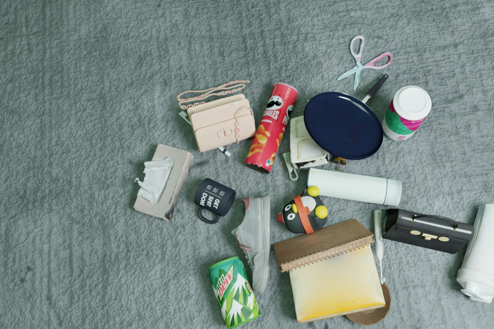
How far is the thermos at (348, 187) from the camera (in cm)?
103.5
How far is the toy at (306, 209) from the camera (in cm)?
100.2
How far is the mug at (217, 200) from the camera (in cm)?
103.3
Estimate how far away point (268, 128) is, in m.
1.044
